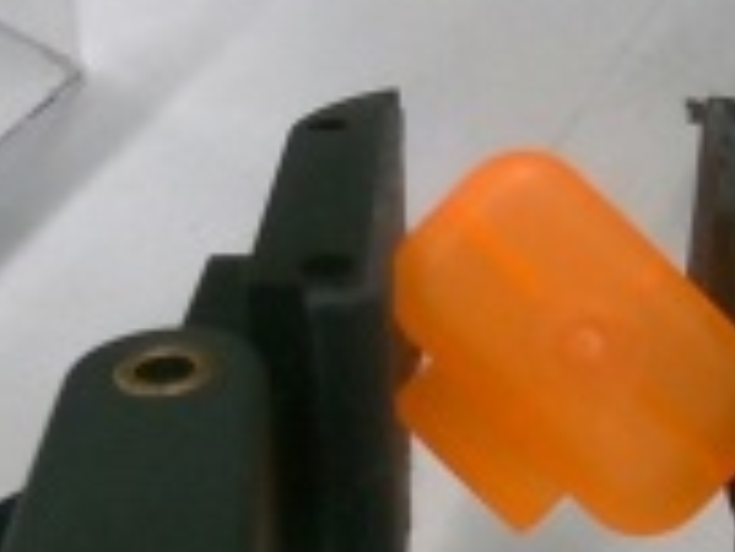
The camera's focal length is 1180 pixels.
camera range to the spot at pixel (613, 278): 4 inches
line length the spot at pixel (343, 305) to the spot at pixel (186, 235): 7 inches
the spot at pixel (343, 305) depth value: 3 inches
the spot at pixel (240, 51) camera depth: 11 inches
